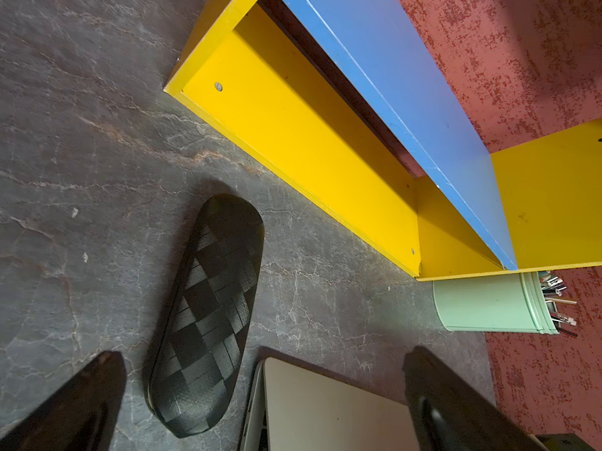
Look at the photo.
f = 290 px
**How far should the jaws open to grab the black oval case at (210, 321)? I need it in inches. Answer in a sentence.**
From the image, the width of the black oval case at (210, 321) is estimated at 2.3 in.

